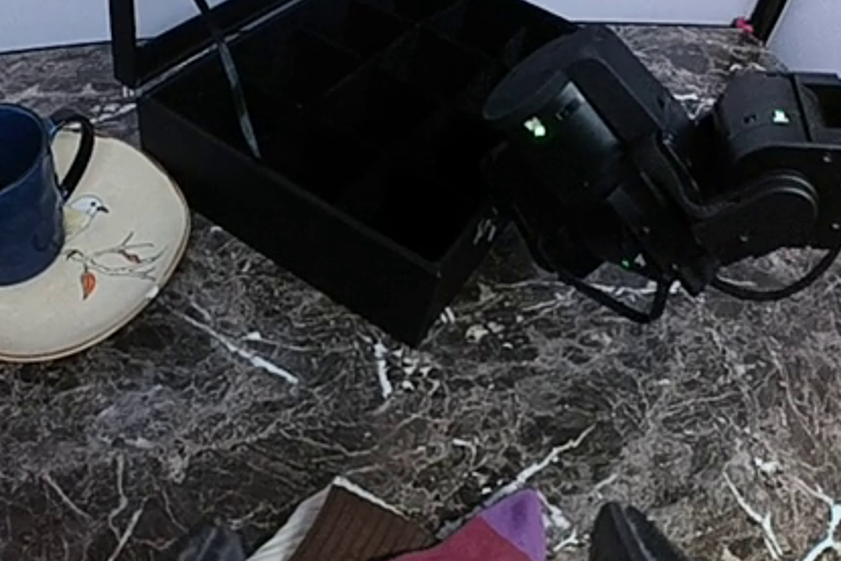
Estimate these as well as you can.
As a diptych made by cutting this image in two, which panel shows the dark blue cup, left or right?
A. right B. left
B. left
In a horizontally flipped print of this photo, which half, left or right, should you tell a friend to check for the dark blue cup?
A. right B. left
A. right
